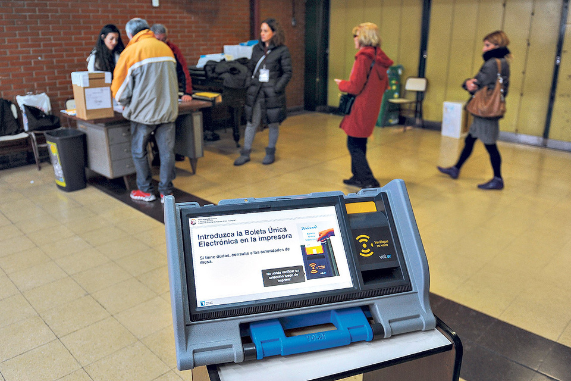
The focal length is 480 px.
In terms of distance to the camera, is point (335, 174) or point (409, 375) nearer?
point (409, 375)

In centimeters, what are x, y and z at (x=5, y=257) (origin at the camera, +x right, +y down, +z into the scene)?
(-200, 48, 341)

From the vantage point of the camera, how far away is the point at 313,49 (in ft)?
28.9

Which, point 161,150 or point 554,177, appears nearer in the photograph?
point 161,150

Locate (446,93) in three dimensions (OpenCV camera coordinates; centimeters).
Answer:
(252, -153, 747)

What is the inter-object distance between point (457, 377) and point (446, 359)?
58mm

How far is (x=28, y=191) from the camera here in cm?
471

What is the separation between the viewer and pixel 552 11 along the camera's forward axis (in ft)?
20.2

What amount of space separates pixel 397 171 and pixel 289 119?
3.36m

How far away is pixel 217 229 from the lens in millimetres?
1329

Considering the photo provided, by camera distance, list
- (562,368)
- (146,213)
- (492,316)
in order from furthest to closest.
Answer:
(146,213) > (492,316) > (562,368)

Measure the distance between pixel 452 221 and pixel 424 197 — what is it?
1.97 feet

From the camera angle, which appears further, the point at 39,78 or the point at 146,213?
the point at 39,78

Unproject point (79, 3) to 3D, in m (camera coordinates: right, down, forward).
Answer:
(-2.46, -2.23, 5.68)

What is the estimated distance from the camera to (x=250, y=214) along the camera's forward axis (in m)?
1.38

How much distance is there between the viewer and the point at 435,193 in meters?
4.76

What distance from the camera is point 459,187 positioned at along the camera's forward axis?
4.94 metres

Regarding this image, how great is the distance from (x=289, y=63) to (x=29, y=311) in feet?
12.0

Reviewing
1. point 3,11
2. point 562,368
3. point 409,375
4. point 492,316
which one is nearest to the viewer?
point 409,375

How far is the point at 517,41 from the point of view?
653 centimetres

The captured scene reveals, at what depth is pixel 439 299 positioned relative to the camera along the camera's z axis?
294cm

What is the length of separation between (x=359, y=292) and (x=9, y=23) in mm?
5446

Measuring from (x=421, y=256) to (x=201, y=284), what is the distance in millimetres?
631
